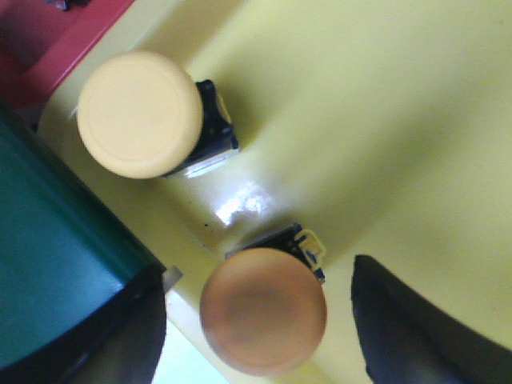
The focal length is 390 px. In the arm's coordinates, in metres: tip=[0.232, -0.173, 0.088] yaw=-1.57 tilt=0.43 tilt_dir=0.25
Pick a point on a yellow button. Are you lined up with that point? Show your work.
Yellow button: at (263, 310)
Going straight down, the gripper lands at: (263, 290)
Error right in the picture ~ 0.001 m
Error up in the picture ~ -0.005 m
Picture right, in the arm's axes = (cos(yaw), sin(yaw)) = (cos(-1.57), sin(-1.57)) = (0.001, -1.000)
Picture up, in the arm's axes = (-sin(yaw), cos(yaw)) = (1.000, 0.001)
Move = error right * picture right + error up * picture up = 0.001 * (0.001, -1.000) + (-0.005) * (1.000, 0.001) = (-0.005, -0.001) m
New position = tip + move = (0.232, -0.173) + (-0.005, -0.001) = (0.227, -0.174) m
Length of the move = sqrt((-0.005)**2 + (-0.001)**2) = 0.005 m
Lined up (within 0.02 m)? 0.005 < 0.02, so yes
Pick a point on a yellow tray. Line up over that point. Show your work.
Yellow tray: at (384, 120)
Going straight down, the gripper lands at: (263, 290)
Error right in the picture ~ 0.051 m
Error up in the picture ~ 0.064 m
Picture right, in the arm's axes = (cos(yaw), sin(yaw)) = (cos(-1.57), sin(-1.57)) = (0.001, -1.000)
Picture up, in the arm's axes = (-sin(yaw), cos(yaw)) = (1.000, 0.001)
Move = error right * picture right + error up * picture up = 0.051 * (0.001, -1.000) + 0.064 * (1.000, 0.001) = (0.064, -0.051) m
New position = tip + move = (0.232, -0.173) + (0.064, -0.051) = (0.296, -0.224) m
Length of the move = sqrt(0.064**2 + (-0.051)**2) = 0.082 m
Lined up already (within 0.02 m)? 0.082 >= 0.02, so no
